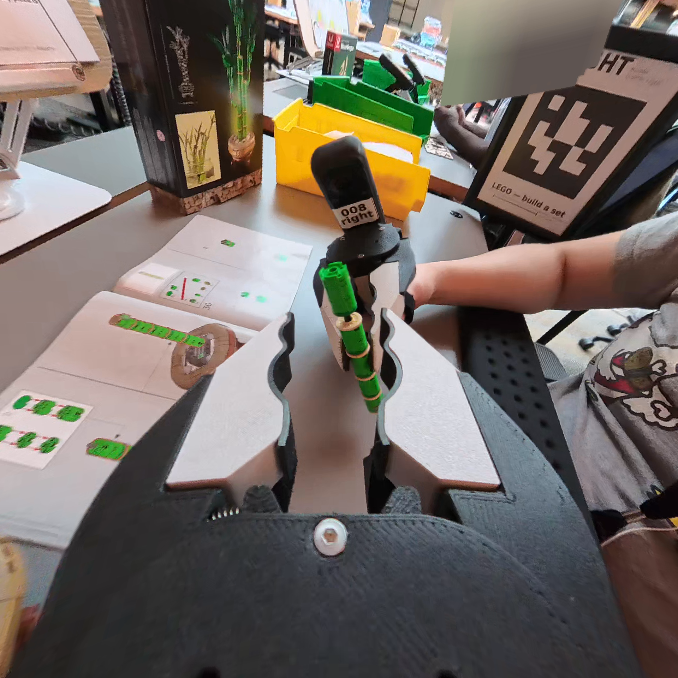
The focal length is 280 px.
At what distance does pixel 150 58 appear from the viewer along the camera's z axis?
0.290m

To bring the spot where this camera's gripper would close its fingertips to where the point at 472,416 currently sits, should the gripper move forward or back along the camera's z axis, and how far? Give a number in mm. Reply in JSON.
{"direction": "back", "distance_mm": 75}

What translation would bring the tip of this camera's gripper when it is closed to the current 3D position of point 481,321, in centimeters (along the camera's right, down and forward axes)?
(19.3, -0.9, 23.2)

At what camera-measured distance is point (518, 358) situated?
35.1 cm

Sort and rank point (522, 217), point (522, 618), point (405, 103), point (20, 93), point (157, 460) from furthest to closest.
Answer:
point (405, 103), point (522, 217), point (20, 93), point (157, 460), point (522, 618)

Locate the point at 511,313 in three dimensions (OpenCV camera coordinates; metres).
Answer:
(0.251, -0.037, 0.414)

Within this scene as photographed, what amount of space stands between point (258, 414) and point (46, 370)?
0.856 feet

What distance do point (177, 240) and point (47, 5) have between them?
226 mm

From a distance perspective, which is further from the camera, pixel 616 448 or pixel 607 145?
pixel 607 145

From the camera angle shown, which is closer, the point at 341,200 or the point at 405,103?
the point at 341,200

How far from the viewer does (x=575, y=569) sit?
4.9cm

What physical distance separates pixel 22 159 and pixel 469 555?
66.7 centimetres

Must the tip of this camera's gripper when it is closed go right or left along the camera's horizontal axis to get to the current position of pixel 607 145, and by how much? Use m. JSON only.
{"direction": "right", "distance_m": 0.468}

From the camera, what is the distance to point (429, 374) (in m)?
0.092

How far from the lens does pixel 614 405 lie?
298 mm

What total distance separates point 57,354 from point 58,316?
5.0cm

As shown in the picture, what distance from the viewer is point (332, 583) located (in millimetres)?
45

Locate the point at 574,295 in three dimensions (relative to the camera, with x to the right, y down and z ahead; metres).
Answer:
(0.315, -0.059, 0.380)

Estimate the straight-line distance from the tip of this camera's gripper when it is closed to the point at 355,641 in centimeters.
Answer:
12.6

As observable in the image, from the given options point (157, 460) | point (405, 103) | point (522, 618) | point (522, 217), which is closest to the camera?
point (522, 618)

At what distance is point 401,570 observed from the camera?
46 millimetres

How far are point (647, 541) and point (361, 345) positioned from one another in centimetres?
30.0

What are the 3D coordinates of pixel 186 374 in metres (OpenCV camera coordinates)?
(-0.134, 0.031, 0.251)

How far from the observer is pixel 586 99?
484 millimetres

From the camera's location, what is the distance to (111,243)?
34.1 centimetres

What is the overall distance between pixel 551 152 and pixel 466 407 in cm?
70.6

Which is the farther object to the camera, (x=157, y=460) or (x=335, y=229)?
(x=335, y=229)
